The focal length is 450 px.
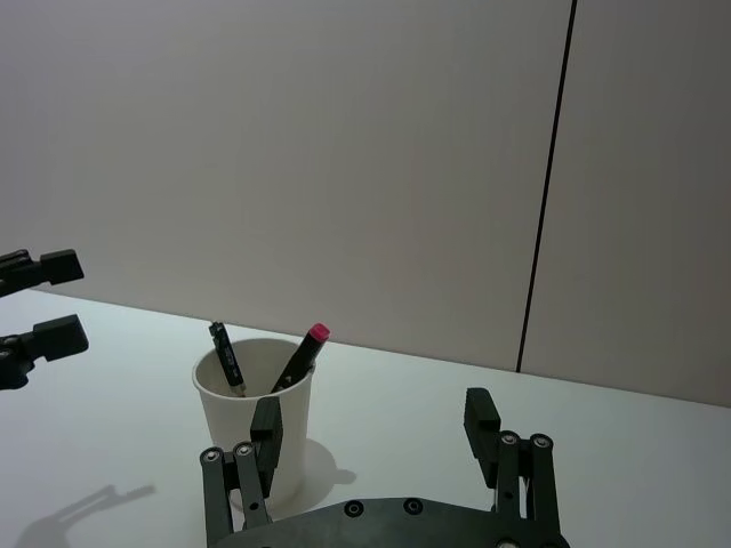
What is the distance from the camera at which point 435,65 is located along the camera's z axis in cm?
44.2

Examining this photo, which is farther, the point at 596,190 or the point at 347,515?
the point at 596,190

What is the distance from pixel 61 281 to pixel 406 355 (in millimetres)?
385

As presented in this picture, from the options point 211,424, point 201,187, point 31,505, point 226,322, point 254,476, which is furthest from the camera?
point 226,322

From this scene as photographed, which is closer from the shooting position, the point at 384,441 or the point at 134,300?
the point at 384,441

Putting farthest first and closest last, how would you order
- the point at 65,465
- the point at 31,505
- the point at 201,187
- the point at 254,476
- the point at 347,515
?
the point at 201,187
the point at 65,465
the point at 31,505
the point at 254,476
the point at 347,515

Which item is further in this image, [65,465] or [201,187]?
[201,187]

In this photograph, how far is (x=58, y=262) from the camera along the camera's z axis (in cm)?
27.5

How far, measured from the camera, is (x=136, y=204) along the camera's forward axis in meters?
0.618

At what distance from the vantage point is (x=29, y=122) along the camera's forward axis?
2.036ft

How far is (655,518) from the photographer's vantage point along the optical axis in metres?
0.345

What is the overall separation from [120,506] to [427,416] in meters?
0.278

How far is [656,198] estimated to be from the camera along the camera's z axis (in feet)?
1.386

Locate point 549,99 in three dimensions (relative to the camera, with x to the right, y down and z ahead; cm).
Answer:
(17.6, -16.5, 42.2)

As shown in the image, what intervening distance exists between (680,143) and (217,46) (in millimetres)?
482

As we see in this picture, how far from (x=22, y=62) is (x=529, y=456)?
0.752m

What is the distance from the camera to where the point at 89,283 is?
69.6 cm

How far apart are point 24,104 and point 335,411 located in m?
0.595

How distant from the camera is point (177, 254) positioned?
0.627 m

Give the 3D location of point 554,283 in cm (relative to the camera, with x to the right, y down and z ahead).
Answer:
(20.5, 1.0, 48.2)

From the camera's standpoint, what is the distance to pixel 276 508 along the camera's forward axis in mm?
348

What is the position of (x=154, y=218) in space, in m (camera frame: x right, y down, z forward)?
(-0.287, -0.077, 0.618)

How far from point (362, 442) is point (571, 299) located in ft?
0.877
